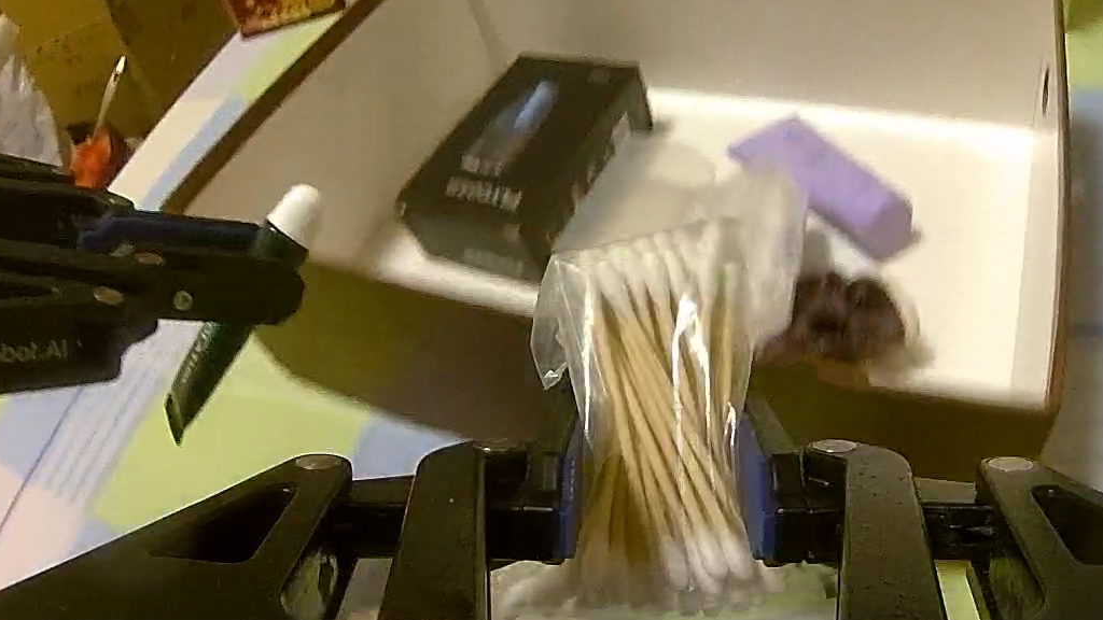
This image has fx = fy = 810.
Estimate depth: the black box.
approx. 37.2 cm
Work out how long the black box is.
approx. 13.2 cm
